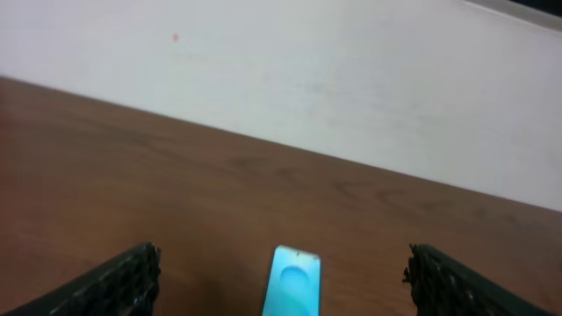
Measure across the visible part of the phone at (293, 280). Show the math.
Physical size ≈ 6.9 cm
Edge pixels: (269, 280), (320, 280)
Size in pixels = 320 - 269 = 51 px
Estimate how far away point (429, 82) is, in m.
0.556
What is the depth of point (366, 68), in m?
0.543
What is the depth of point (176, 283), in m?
0.332
